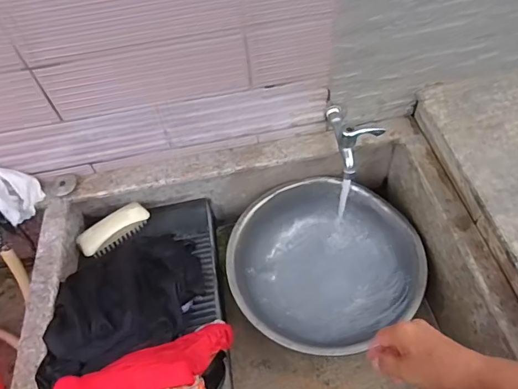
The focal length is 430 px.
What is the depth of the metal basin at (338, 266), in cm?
77.0
